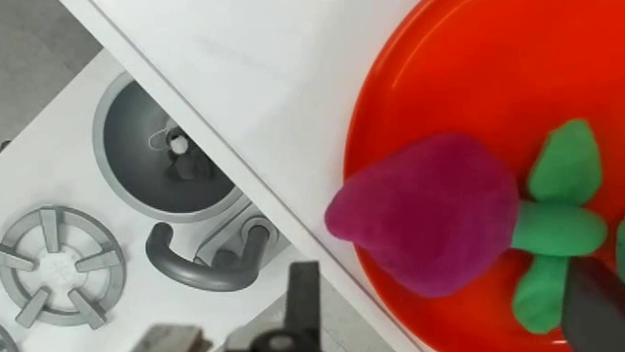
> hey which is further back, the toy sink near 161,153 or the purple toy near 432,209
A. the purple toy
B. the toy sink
B
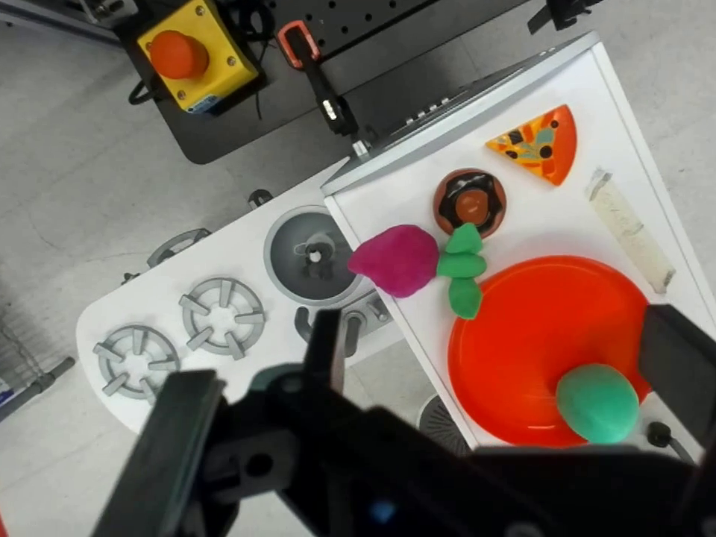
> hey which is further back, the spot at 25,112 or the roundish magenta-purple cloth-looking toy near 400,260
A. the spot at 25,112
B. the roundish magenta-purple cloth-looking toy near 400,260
A
